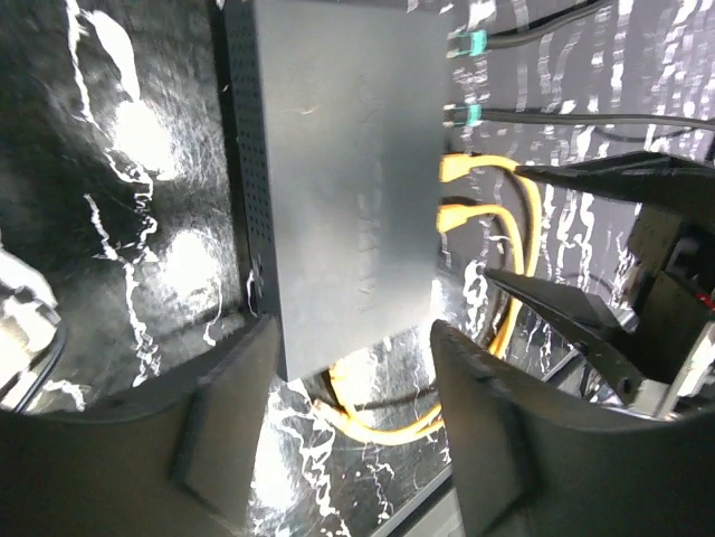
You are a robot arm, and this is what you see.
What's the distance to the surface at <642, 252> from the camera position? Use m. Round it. Estimated at 0.25 metres.
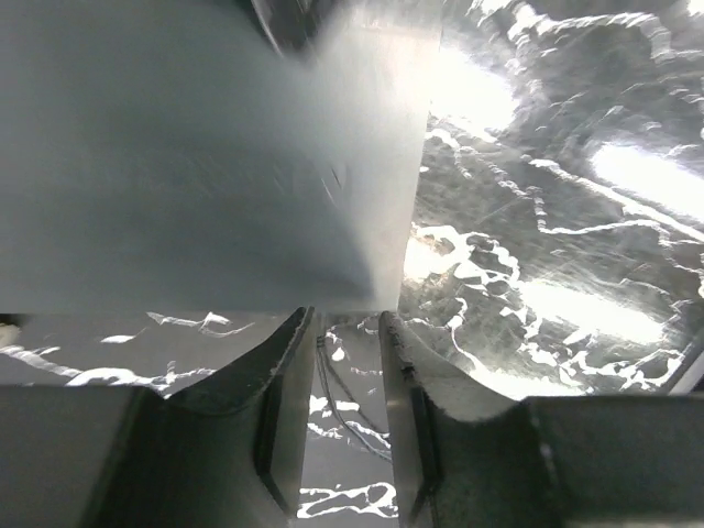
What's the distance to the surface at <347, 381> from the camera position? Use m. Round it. Estimated at 0.21 metres.
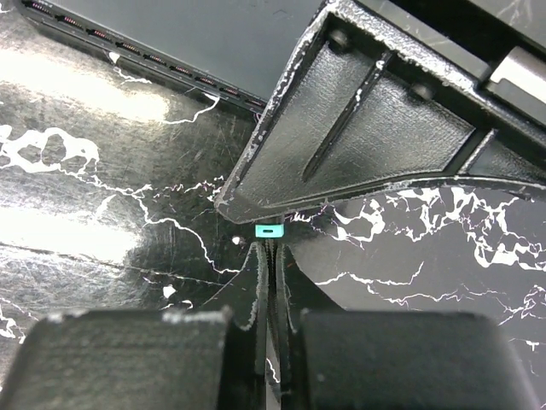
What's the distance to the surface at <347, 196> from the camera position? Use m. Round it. Estimated at 0.11 metres.
